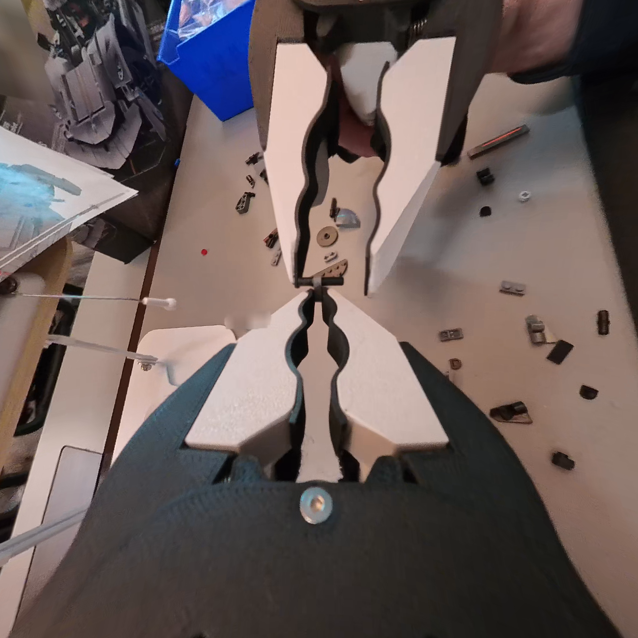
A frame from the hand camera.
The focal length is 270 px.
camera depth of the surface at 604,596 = 0.152 meters.
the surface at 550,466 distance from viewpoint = 0.175 meters.
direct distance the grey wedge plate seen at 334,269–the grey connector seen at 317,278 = 0.142 meters.
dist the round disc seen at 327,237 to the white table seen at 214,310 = 0.165 meters.
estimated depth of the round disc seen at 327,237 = 0.289 meters.
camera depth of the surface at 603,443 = 0.168 meters.
